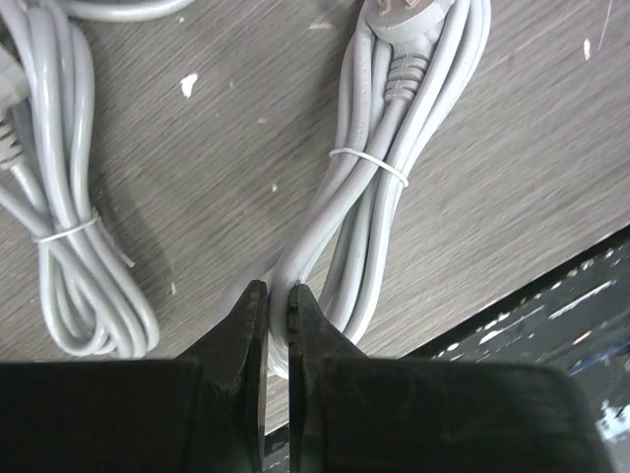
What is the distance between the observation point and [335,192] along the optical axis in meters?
0.146

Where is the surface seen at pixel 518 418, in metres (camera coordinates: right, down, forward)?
(0.015, 0.014, 0.033)

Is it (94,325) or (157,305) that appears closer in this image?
(94,325)

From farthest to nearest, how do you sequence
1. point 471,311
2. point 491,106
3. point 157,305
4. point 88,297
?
point 471,311 → point 157,305 → point 491,106 → point 88,297

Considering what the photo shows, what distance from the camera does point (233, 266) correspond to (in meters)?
0.227

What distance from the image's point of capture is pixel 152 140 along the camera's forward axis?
199mm

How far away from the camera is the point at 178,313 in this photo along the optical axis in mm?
233

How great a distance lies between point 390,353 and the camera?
0.256m

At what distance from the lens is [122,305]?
19.4 cm

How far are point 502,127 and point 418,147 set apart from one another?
3.07 inches

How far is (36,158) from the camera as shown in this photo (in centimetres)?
17.1

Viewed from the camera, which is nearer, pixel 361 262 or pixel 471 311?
pixel 361 262

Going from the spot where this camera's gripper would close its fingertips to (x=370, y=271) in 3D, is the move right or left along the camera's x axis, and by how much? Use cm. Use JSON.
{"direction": "right", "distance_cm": 3.4}

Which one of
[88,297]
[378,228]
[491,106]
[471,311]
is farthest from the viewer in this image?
[471,311]

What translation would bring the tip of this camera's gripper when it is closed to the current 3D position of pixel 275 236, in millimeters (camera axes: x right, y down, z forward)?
(-7, -19, 74)

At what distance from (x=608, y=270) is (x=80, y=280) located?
276mm

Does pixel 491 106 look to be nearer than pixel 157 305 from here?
Yes

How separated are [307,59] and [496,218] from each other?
12.7 cm

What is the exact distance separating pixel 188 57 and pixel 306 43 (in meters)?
0.054

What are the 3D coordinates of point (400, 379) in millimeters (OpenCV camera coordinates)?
(7, 11, 34)

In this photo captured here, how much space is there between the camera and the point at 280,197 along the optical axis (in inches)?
8.48

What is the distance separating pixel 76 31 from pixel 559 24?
0.682 ft

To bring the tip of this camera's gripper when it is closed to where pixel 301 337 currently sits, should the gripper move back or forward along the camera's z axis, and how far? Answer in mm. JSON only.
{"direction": "back", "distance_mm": 57}

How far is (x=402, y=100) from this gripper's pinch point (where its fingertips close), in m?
0.084

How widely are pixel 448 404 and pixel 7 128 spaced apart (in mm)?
189

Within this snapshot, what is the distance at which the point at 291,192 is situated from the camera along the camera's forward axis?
21.5 centimetres

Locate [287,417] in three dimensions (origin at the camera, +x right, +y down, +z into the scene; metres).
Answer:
(-0.003, 0.022, 0.050)
